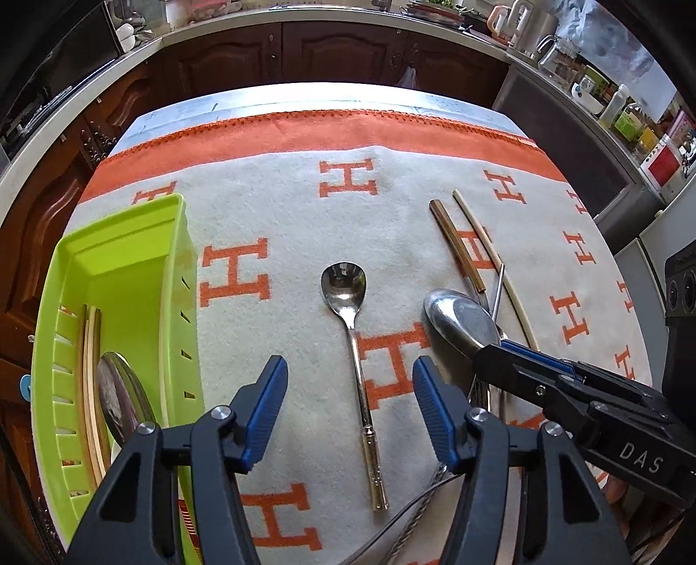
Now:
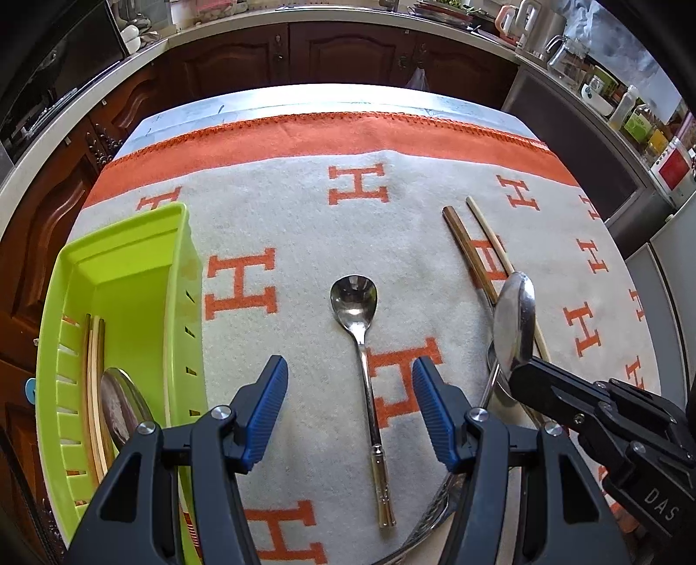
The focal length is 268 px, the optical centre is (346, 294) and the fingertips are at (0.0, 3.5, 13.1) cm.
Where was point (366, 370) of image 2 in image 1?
[356, 353]
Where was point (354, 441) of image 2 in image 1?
[346, 422]
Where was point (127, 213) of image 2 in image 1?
[123, 206]
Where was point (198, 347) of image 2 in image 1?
[193, 333]
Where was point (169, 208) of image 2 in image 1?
[166, 199]
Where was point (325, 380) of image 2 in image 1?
[316, 362]
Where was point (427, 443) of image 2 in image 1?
[418, 425]
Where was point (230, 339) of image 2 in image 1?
[224, 325]
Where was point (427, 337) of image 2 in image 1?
[415, 321]
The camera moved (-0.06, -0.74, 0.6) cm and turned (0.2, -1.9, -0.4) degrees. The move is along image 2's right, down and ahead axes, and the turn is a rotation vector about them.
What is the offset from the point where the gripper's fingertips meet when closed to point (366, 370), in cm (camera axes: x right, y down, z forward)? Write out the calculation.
Same point in image 1: (356, 353)
Lens distortion: small
With the camera's turn undone = (356, 353) rotated by (-0.2, 1.9, 0.4) degrees = (365, 354)
Shift in y = 354 - 370 = -16 px
Pixels from centre = 354 - 294 = 60 px
Depth = (focal length × move down - pixels from centre × move ahead) / shift = (268 × (-0.74) - 60 × 0.6) / (-16) = (-198.32 - 36) / (-16) = -234.32 / (-16) = 14.6 cm
Right of the camera = (x - centre x) × depth / focal length = (366 - 346) × 14.6 / 268 = 1.1 cm
Down from the camera = (y - centre y) × depth / focal length = (370 - 294) × 14.6 / 268 = 4.1 cm
Offset = (right, down, depth) - fingertips = (1.1, 4.1, 14.6) - (0.0, 3.5, 13.1) = (1.1, 0.6, 1.5) cm
If I closed now, would that point be between the fingertips? maybe
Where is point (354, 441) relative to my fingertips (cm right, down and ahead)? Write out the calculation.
Same point in image 1: (346, 422)
Lens distortion: too large to triangulate
Depth by eye ≈ 12.1 cm
Right of the camera ≈ 0.4 cm
Down from the camera ≈ 7.4 cm
Offset = (right, down, depth) - fingertips = (0.4, 7.4, 12.1) - (0.0, 3.5, 13.1) = (0.4, 3.9, -1.0) cm
If I closed now, would that point be between the fingertips? no
